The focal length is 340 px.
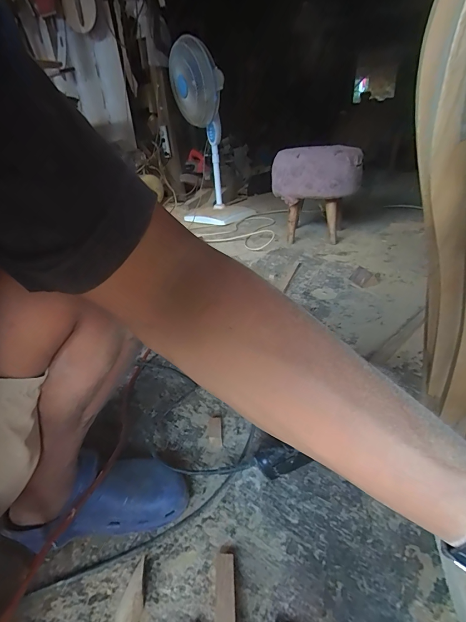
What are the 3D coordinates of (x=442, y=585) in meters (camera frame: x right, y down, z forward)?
(0.254, 0.333, 0.408)

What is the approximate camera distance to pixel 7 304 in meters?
0.264

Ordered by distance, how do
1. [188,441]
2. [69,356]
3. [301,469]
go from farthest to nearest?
[188,441] > [301,469] > [69,356]

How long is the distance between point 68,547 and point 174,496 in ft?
0.535

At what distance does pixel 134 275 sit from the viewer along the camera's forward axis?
0.620 ft

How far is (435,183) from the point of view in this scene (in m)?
0.306

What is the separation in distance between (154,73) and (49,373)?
2694 millimetres

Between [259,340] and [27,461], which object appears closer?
[259,340]

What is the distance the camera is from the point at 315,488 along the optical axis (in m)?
0.528

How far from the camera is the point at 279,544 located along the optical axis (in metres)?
0.461

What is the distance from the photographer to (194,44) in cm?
161.4

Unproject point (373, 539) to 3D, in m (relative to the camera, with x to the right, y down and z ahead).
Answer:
(0.191, 0.311, 0.457)

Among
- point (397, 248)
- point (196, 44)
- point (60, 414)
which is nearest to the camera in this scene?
point (60, 414)

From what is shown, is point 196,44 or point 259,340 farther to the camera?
point 196,44

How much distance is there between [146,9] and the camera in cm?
215.0

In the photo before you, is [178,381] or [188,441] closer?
[188,441]

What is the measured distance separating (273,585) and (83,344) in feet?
1.259

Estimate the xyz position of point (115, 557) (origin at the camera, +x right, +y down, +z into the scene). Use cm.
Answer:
(-16.2, 34.0, 46.2)

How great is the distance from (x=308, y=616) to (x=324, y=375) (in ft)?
1.299

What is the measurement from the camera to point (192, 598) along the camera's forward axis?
0.414 m

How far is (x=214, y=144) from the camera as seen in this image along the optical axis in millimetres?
1997

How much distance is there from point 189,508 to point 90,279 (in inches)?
18.04

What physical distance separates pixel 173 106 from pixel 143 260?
270.8cm
